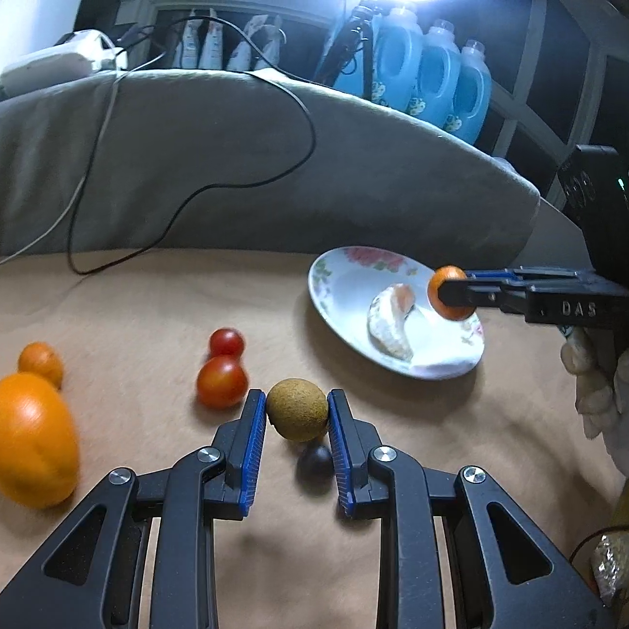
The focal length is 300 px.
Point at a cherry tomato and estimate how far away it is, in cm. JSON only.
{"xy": [223, 383], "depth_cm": 16.7}
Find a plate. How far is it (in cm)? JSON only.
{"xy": [346, 278], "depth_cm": 29.2}
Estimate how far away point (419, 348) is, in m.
0.252
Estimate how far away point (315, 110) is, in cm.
22.8
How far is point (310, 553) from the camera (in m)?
0.120
